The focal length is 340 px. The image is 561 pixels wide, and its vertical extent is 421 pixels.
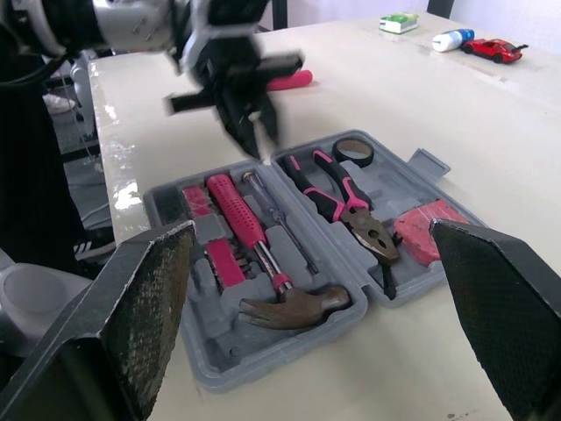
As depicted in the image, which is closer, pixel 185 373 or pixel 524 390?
pixel 524 390

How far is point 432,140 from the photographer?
414 millimetres

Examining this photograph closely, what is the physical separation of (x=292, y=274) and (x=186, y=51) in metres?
0.195

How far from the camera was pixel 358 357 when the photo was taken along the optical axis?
0.222 metres

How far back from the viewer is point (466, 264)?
83 millimetres

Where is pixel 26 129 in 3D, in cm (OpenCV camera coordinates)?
(-58.5, -18.6, 78.1)

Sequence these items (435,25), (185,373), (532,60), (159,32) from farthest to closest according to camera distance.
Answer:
(435,25)
(532,60)
(159,32)
(185,373)

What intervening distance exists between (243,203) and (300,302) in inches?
4.28

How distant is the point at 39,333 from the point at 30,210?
0.618m

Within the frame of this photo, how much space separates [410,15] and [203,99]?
66.2 cm

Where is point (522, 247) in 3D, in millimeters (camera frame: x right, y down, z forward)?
(52, 8, 71)

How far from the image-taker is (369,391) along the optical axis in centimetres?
20.7

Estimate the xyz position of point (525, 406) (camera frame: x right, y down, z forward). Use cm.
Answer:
(4.7, 3.8, 6.5)

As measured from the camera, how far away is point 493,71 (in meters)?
0.583

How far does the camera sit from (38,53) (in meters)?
0.321

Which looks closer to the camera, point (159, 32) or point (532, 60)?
point (159, 32)

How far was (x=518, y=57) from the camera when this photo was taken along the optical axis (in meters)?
0.574

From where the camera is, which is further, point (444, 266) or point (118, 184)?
point (118, 184)

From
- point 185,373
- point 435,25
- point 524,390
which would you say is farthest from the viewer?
point 435,25

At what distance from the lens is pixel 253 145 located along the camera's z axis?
252mm

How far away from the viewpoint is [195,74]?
278 millimetres

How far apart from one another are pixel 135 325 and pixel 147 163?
0.358m

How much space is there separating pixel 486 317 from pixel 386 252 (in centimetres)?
19.8
